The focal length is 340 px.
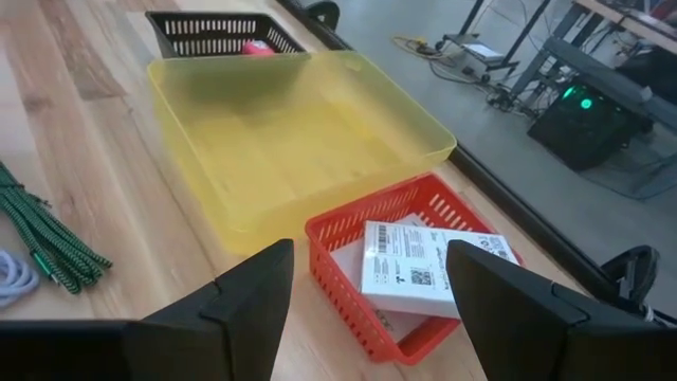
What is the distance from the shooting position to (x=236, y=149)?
0.351m

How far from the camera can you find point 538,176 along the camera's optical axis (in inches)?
87.98

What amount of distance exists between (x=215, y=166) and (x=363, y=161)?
6.37 inches

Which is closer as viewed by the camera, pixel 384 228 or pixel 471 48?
pixel 384 228

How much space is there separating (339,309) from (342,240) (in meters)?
0.054

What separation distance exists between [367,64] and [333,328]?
31.2 cm

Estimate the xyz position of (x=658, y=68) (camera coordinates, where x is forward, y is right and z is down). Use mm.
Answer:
(2159, 2024, -788)

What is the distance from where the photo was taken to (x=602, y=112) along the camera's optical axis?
7.402ft

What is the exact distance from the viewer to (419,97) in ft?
8.112

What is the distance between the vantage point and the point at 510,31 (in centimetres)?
314.4

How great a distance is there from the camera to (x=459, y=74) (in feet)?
9.750

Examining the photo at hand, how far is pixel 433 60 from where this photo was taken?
2994mm

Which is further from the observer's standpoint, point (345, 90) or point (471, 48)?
point (471, 48)

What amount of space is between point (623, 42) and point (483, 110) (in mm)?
1037

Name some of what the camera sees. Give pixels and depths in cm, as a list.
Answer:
- red basket [349, 286]: 22.1 cm
- pink-red block [252, 47]: 42.8 cm
- black basket [212, 31]: 42.2 cm
- white labelled packet [417, 259]: 25.0 cm

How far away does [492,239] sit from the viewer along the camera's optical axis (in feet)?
0.912

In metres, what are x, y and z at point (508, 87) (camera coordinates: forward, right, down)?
(2.954, 1.464, -0.910)

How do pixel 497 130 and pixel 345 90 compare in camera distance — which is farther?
pixel 497 130
